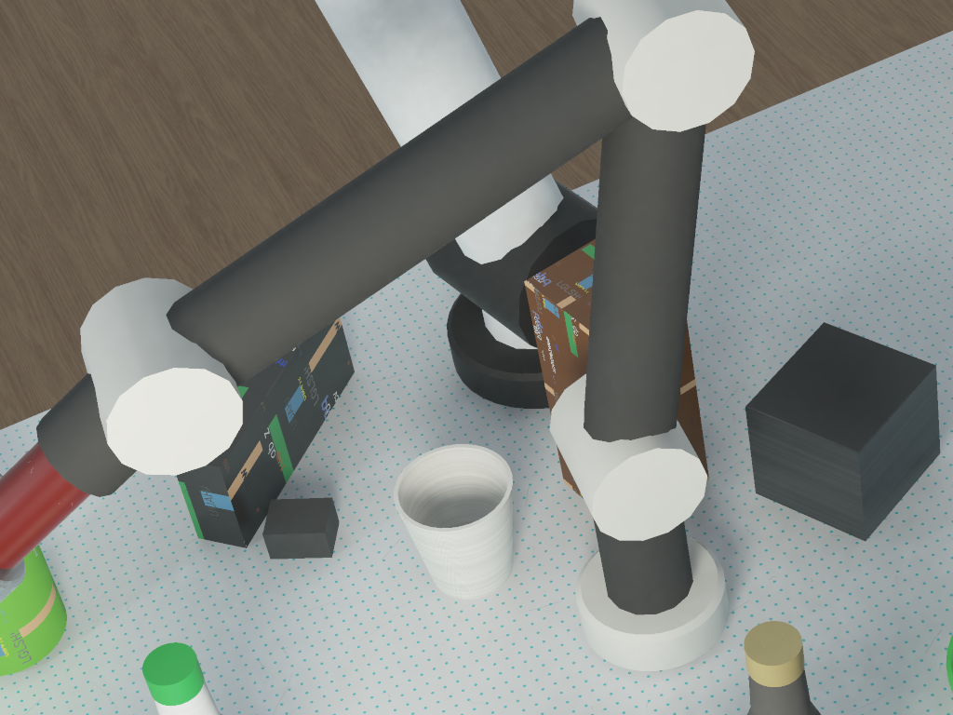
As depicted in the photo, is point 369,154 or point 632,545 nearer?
point 632,545

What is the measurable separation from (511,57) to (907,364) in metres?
2.027

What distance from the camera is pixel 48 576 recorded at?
1620 mm

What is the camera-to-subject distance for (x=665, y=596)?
4.992 feet

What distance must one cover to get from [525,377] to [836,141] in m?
0.363

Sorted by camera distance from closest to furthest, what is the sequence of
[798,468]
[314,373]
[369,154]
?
[798,468] < [314,373] < [369,154]

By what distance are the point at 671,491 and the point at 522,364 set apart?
11.69 inches

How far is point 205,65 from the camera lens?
366.5 centimetres

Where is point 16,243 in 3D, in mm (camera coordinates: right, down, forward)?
(-650, -161, 3415)

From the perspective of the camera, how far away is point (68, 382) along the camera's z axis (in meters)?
3.176

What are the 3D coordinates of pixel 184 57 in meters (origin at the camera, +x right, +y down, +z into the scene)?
(-0.445, -0.458, 3.690)

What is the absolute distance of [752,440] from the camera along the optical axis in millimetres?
1603

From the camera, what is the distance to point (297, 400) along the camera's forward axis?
1.716 metres

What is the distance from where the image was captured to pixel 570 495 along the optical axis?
1667 mm

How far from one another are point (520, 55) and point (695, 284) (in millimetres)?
1790

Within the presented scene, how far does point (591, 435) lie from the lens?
144.3 centimetres

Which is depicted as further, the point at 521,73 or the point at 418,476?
the point at 418,476
